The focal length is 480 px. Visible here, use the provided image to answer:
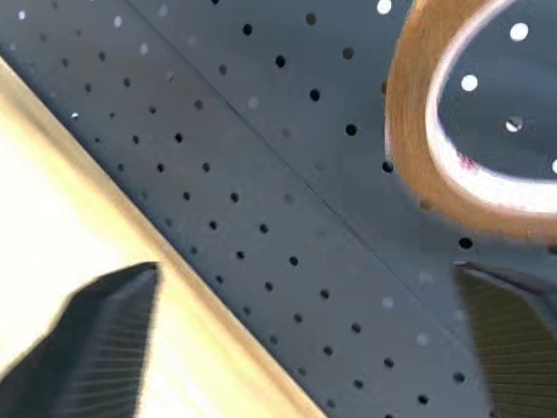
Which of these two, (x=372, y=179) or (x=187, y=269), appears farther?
(x=187, y=269)

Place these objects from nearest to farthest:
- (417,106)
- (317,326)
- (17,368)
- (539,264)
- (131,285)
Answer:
(17,368) → (131,285) → (417,106) → (539,264) → (317,326)

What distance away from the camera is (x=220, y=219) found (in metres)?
0.266

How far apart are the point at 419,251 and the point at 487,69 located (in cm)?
8.1

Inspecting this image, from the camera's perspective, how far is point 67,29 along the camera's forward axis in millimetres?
284

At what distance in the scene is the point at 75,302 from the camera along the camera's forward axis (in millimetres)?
75

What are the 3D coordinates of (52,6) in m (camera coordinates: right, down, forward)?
(-0.136, -0.122, 0.285)

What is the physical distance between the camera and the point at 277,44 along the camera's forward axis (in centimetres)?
22.2

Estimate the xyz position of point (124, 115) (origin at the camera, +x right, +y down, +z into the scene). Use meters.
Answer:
(-0.091, -0.055, 0.280)

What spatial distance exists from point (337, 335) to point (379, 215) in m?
0.072

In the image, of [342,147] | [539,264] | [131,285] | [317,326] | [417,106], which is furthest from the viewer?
[317,326]

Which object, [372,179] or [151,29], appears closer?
[372,179]

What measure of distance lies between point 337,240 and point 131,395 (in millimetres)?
166

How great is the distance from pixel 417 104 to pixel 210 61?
129mm

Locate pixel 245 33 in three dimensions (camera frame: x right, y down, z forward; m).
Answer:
(-0.016, -0.083, 0.229)

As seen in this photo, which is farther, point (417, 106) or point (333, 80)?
point (333, 80)

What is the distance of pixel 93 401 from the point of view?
6.5 cm

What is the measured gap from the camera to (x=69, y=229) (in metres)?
0.261

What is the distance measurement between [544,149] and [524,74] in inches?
1.12

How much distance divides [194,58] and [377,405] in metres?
0.206

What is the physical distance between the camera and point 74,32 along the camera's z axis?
282 millimetres

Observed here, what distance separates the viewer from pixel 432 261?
216mm

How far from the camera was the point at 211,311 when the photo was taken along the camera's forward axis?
0.274 m
